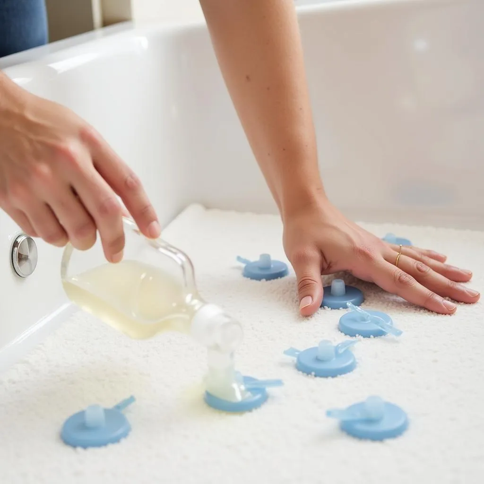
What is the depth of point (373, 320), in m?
0.859
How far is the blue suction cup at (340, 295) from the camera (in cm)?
94.4
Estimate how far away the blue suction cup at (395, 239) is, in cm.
112.9
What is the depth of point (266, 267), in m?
1.054
